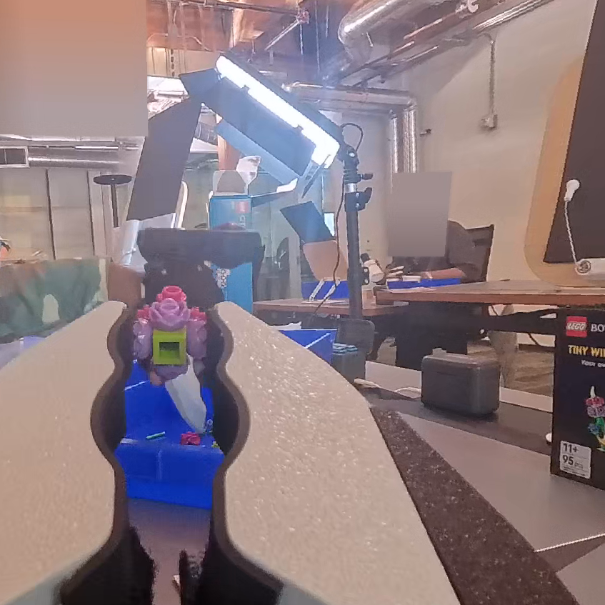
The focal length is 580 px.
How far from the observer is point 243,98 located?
1.074 metres

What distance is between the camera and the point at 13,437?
0.259ft

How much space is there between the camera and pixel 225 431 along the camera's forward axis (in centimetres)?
10.0

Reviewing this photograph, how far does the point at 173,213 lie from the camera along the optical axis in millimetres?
1395

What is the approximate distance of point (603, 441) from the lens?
473 millimetres

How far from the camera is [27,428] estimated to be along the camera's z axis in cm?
8.1

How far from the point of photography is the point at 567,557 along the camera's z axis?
1.199 ft

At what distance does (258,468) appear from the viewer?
0.270 feet

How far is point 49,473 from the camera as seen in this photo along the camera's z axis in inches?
2.91
